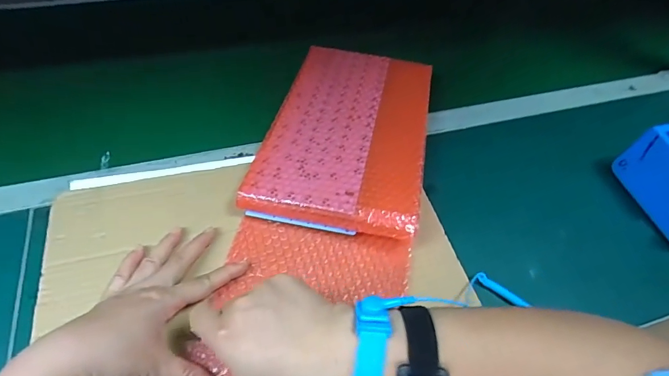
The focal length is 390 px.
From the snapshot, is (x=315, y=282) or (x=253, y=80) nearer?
(x=315, y=282)

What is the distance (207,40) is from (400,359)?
0.87 metres

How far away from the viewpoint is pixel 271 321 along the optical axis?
0.926 feet

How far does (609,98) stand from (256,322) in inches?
25.28

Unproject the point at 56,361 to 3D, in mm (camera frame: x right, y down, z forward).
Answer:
(-192, 120, 272)

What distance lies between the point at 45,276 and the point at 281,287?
25.5 centimetres

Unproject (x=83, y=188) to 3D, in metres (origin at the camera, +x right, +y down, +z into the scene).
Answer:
(-0.284, 0.001, 0.448)

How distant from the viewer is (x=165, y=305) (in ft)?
1.10

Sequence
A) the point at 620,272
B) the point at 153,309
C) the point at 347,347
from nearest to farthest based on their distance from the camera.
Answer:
the point at 347,347, the point at 153,309, the point at 620,272

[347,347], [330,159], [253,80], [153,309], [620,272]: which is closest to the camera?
[347,347]

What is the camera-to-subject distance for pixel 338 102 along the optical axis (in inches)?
20.65

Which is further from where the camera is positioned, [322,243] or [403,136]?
[403,136]

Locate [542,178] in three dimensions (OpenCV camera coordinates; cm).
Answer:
(32.4, -1.5, 61.4)

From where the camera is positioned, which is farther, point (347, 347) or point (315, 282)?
point (315, 282)

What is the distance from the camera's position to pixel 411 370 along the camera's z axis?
10.34 inches

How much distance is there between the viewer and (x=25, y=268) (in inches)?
15.59

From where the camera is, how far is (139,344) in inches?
12.17

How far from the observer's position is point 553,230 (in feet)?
1.97

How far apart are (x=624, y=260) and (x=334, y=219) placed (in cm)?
38.9

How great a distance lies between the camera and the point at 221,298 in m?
0.38

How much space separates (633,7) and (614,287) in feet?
2.08

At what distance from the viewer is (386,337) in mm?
269

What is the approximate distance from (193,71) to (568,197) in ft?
2.69
